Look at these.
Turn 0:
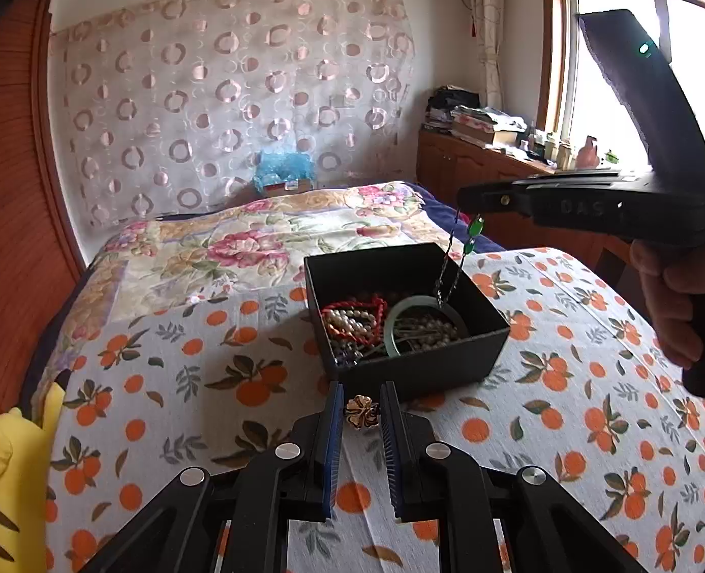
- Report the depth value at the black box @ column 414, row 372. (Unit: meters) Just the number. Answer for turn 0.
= 0.192
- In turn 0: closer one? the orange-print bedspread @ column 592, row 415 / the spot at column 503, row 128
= orange-print bedspread @ column 592, row 415
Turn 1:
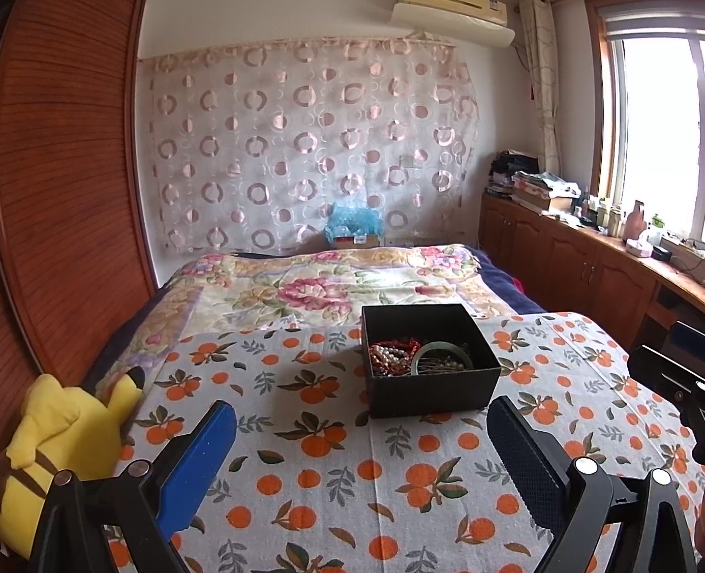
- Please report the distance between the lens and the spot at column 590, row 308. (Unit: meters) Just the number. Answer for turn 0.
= 0.307
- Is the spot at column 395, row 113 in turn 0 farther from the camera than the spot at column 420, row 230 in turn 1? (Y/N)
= N
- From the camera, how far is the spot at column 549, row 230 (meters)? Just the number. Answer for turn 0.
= 1.259
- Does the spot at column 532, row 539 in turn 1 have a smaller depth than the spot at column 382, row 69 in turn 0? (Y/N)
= Y
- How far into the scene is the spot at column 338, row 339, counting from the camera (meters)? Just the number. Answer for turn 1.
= 0.407
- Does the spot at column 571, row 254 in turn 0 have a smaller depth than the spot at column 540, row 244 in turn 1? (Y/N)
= Y
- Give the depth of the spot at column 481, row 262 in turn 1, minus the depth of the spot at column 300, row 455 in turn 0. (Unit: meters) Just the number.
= 1.352
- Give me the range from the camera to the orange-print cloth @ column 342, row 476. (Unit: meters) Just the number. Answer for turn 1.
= 0.227
